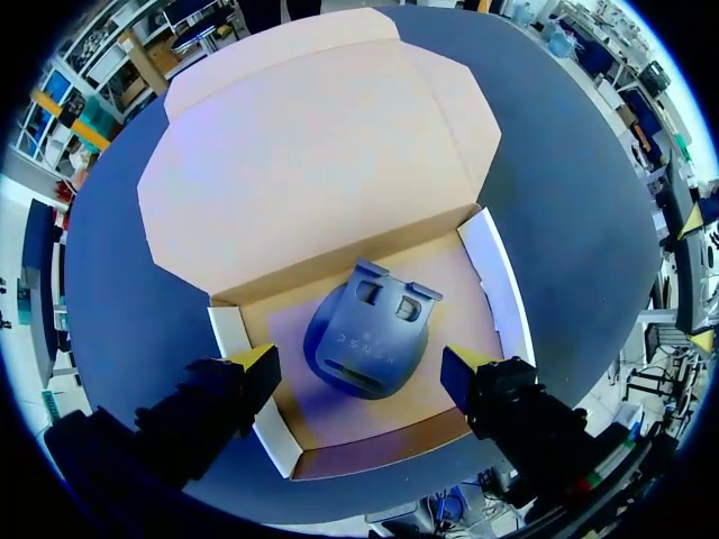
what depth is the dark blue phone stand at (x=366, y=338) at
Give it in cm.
roughly 14.0 cm
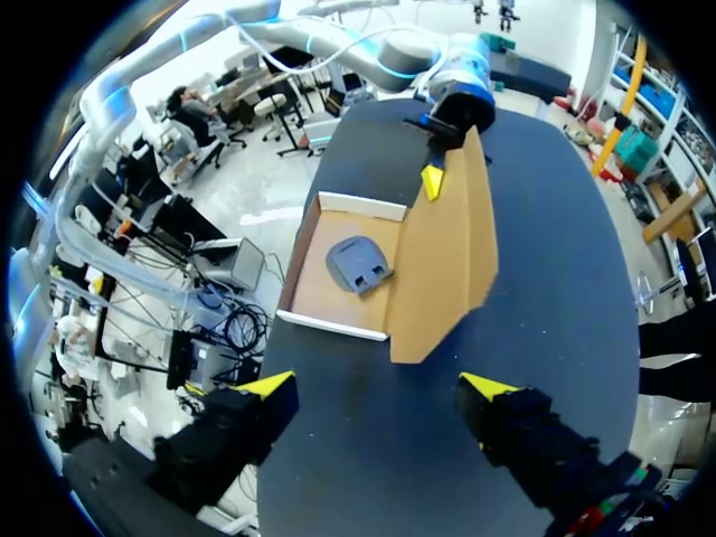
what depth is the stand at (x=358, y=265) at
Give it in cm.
roughly 33.6 cm
